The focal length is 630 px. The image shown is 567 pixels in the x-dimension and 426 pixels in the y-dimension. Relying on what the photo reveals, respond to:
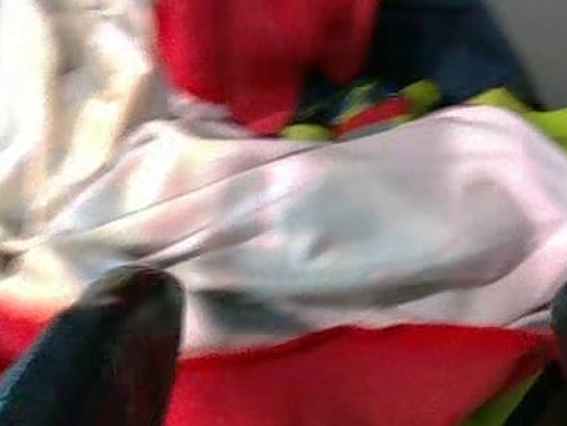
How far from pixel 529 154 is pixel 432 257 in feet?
0.172

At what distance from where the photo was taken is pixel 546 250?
203 millimetres

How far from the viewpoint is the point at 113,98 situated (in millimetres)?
278

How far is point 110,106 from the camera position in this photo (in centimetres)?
27.7

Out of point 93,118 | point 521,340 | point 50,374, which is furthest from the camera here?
point 93,118

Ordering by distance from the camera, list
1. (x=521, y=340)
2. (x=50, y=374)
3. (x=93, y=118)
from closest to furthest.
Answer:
(x=50, y=374), (x=521, y=340), (x=93, y=118)

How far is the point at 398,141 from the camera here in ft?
0.736

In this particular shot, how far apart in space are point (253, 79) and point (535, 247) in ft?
0.516

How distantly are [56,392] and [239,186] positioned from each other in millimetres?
159

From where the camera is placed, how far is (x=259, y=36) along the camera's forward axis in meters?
0.298

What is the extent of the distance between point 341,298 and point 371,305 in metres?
0.010

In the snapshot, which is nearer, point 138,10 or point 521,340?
point 521,340

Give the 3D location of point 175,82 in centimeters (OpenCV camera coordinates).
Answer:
(-4.6, -5.6, 28.1)

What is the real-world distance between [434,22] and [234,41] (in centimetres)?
10.0

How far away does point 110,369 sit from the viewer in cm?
6.9

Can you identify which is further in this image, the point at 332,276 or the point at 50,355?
the point at 332,276

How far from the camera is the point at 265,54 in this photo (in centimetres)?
30.3

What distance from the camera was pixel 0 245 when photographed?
279mm

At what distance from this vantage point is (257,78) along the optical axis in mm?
304

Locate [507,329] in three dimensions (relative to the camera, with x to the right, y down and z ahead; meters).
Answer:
(0.070, 0.036, 0.188)

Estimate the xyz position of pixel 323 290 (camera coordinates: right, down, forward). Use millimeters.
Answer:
(13, 26, 203)

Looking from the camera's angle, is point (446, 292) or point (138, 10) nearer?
point (446, 292)

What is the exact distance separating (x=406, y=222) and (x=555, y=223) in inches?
1.97
